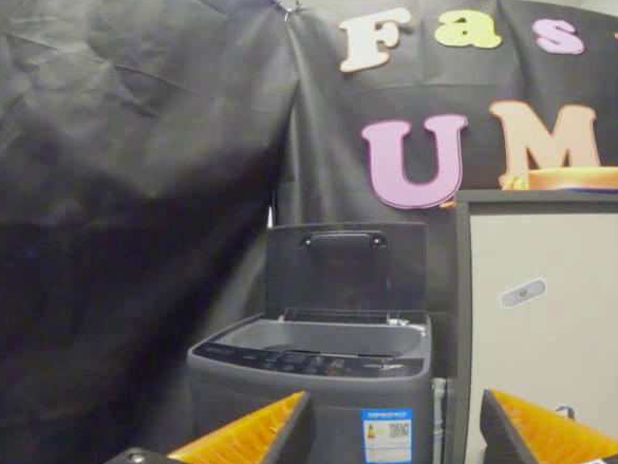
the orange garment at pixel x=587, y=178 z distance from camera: 12 inches
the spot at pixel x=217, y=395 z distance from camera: 17 inches
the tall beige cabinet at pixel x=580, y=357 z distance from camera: 11 inches
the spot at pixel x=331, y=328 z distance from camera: 27 inches
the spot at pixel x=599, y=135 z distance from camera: 28 inches
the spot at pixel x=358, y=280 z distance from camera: 28 inches
